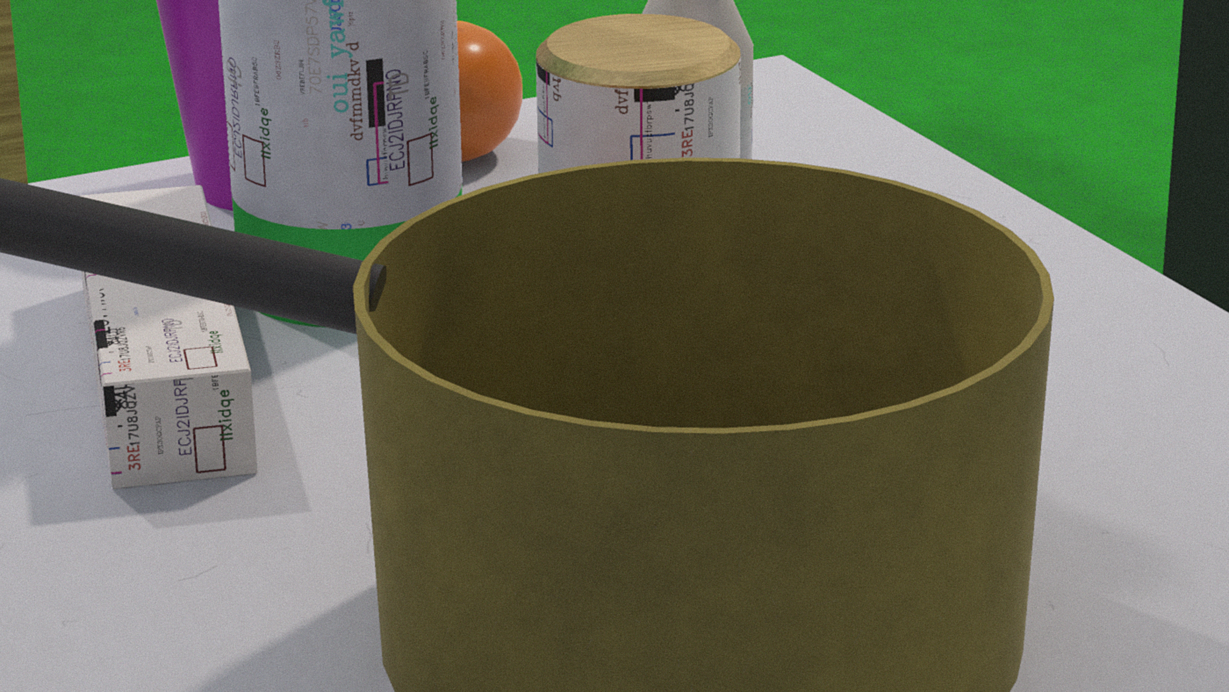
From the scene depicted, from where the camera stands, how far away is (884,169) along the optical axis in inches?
48.32

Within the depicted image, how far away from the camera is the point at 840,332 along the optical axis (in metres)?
0.923

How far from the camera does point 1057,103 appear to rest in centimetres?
377.2

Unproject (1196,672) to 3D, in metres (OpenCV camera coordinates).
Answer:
(0.172, 0.096, 0.848)

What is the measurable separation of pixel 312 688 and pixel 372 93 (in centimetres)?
27.8

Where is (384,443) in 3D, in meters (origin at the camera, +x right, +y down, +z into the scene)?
(-0.064, 0.027, 0.800)

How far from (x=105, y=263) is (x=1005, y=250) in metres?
0.265

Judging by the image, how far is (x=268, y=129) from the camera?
1056 mm

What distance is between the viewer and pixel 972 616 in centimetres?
79.7

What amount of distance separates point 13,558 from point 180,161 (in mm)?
359

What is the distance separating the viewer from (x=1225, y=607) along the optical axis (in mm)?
883

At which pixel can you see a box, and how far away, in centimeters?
[168,370], 95.4 centimeters

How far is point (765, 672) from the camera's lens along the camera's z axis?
0.767 m

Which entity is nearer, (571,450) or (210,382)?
(571,450)

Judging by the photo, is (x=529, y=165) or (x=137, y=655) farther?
(x=529, y=165)

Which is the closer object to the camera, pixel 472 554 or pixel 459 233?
pixel 472 554

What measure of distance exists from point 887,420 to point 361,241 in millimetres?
366

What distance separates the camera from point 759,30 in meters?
4.062
